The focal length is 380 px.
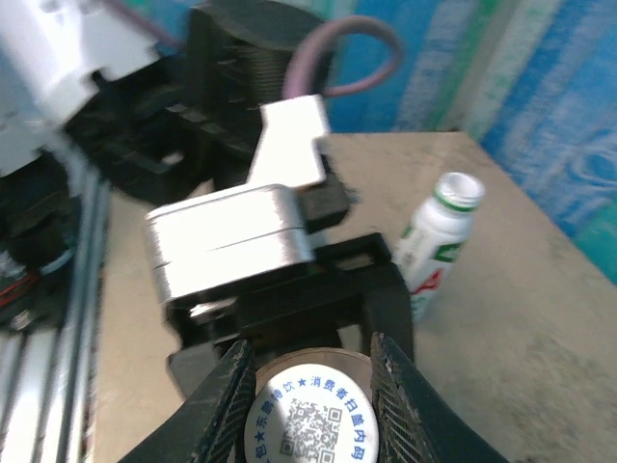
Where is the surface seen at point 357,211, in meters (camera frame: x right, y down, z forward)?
(0.076, -0.027, 0.591)

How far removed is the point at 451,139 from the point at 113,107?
0.744m

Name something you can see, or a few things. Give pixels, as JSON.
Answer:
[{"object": "white cap", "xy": [313, 424]}]

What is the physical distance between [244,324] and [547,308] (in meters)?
0.515

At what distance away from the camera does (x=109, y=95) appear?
7.70 inches

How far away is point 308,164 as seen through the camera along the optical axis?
0.369 feet

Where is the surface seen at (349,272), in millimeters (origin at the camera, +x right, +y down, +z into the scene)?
(17, 18, 157)

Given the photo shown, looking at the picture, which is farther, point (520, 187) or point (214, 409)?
point (520, 187)

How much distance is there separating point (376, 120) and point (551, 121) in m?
0.330

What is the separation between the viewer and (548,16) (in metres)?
0.655

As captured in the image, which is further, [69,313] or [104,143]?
[69,313]

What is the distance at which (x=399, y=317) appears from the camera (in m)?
0.145

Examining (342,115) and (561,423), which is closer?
(561,423)

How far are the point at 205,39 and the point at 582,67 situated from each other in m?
0.690

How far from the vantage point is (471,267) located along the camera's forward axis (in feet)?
1.796

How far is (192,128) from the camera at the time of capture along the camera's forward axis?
0.191 metres

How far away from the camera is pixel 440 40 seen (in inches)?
28.70

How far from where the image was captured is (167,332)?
40.6 cm
